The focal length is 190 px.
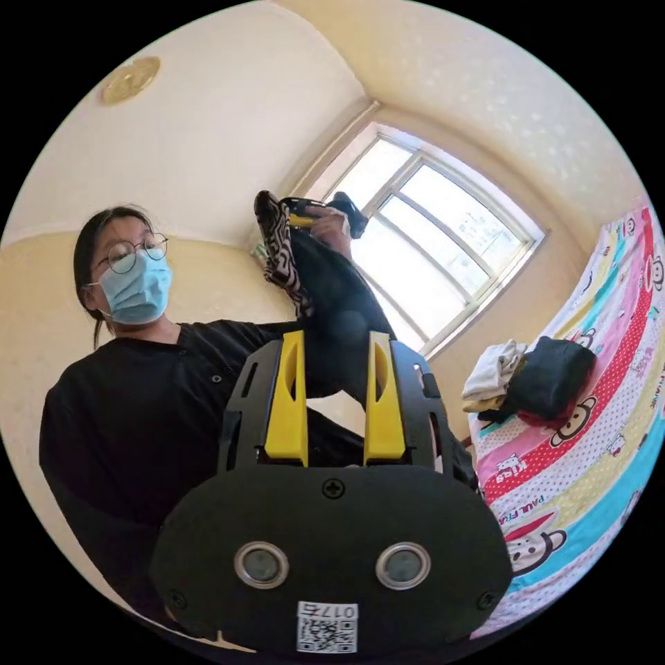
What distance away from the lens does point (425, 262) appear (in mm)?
1410

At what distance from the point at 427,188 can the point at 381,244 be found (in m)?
0.704

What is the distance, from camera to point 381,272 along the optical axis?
5.274 ft

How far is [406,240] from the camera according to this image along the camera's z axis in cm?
145.4

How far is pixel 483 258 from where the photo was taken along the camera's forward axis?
3.852ft

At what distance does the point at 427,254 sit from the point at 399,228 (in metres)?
0.340

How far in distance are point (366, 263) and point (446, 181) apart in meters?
1.110

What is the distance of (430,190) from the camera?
1.293 metres

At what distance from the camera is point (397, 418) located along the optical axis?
0.069 m

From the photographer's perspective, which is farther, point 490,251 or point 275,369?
point 490,251

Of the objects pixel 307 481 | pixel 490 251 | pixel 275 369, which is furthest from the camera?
pixel 490 251

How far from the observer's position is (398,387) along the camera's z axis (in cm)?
8.2

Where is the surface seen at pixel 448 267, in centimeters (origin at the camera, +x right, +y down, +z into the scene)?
(90.8, -58.0, 132.5)

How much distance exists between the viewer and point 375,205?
154.8 cm

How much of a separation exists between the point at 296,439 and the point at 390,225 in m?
1.851

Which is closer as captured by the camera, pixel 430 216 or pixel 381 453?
pixel 381 453

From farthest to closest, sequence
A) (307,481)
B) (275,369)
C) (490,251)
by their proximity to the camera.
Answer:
(490,251) > (275,369) > (307,481)

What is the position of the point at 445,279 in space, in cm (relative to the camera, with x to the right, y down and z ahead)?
(87.9, -48.0, 135.1)

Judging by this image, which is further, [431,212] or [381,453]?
[431,212]

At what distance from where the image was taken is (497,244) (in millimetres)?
1097

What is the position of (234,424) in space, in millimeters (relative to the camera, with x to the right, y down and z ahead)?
(-39, 33, 67)

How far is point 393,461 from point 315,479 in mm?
29

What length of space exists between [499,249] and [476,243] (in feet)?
0.630
